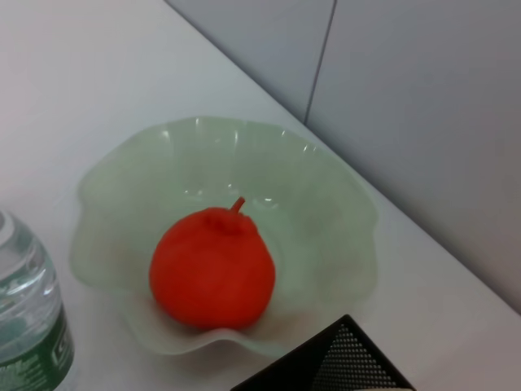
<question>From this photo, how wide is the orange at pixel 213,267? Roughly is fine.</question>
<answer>8 cm.</answer>
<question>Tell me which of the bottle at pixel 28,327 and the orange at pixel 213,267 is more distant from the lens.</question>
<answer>The orange.</answer>
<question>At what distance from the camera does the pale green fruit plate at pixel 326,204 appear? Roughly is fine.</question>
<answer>39 cm.</answer>
